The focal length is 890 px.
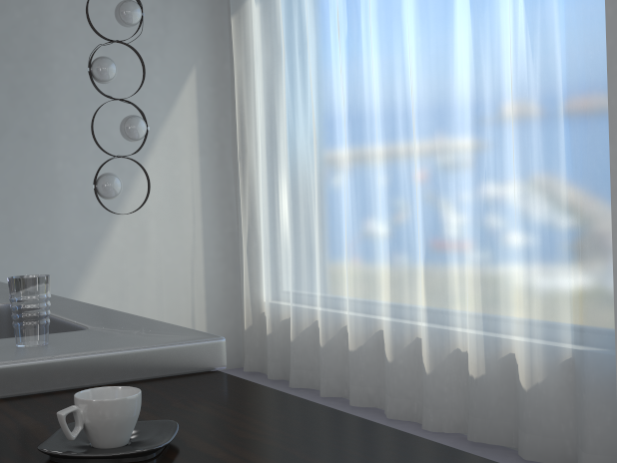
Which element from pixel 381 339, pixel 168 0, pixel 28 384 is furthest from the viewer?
pixel 168 0

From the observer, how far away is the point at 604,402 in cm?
351

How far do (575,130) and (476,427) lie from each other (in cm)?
143

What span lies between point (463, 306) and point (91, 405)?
3.39m

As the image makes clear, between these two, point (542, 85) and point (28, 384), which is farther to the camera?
point (542, 85)

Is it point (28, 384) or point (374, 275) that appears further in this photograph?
point (374, 275)

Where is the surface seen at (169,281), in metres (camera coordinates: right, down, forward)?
(-0.96, 0.35, 6.03)

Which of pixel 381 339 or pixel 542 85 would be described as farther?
pixel 381 339

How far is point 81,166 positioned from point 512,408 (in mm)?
3167

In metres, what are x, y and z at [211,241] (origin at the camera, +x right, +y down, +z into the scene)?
(-0.69, 0.07, 6.20)

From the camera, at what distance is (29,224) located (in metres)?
5.53

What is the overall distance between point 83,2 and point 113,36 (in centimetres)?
29

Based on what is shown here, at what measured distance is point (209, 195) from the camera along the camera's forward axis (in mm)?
6185

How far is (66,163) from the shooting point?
222 inches

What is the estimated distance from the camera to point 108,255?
580 cm

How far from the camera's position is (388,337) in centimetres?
463

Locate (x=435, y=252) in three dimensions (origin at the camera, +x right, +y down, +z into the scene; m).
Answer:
(0.61, 0.10, 4.31)

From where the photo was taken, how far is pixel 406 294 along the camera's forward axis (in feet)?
15.0

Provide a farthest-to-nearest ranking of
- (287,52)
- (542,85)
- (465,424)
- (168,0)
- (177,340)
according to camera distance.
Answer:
(168,0) > (287,52) > (465,424) > (542,85) > (177,340)

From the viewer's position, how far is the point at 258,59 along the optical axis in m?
5.72

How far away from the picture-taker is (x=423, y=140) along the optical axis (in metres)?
4.33

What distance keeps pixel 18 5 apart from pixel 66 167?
1060mm

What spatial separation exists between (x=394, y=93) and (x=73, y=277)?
2.47 meters
